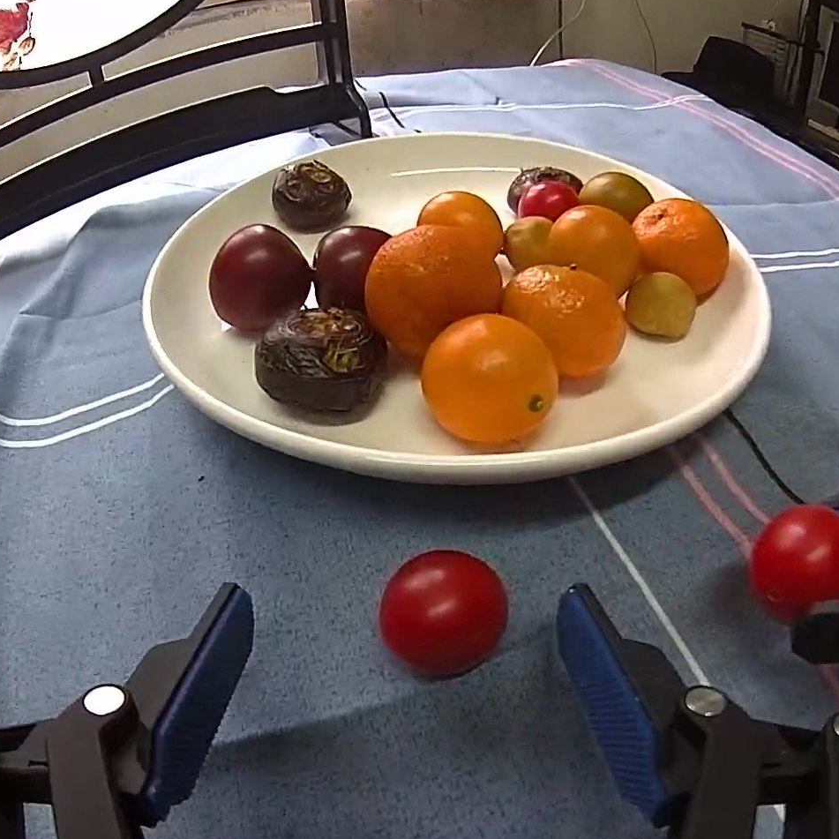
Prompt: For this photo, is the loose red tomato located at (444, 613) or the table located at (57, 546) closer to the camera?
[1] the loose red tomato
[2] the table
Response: [1]

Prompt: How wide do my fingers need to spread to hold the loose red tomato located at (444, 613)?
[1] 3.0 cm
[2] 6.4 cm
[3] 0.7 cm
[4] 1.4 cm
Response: [1]

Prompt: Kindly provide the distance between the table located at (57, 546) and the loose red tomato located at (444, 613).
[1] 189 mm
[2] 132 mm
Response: [2]

